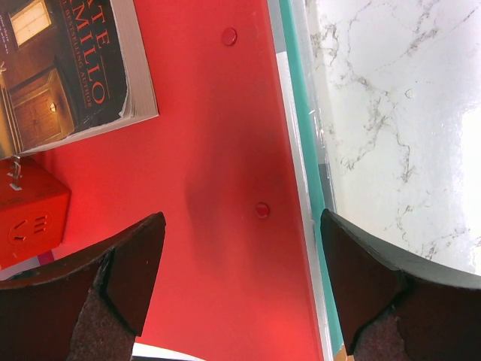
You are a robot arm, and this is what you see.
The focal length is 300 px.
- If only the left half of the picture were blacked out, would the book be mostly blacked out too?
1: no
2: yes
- 2
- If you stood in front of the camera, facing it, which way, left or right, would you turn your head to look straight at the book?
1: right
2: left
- 1
